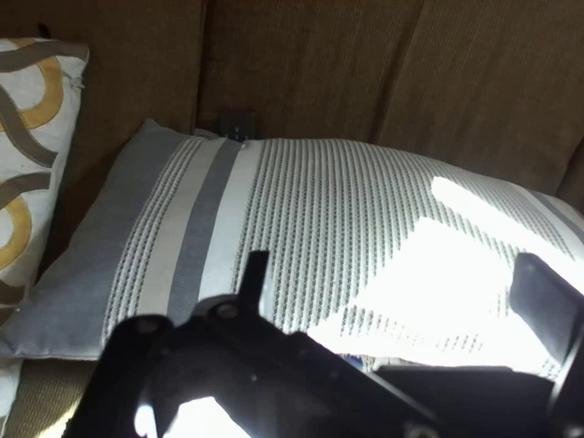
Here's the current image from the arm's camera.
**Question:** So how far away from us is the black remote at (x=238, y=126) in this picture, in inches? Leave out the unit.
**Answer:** 23.2

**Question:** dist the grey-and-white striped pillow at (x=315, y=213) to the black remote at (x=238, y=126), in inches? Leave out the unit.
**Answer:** 9.7

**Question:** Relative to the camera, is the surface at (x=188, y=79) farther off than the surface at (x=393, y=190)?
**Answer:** yes

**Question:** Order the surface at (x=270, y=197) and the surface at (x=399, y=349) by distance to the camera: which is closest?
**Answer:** surface at (x=399, y=349)

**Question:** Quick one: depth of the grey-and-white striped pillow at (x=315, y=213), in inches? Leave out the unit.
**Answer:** 15.4

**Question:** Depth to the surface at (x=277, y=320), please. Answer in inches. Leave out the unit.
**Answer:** 12.6

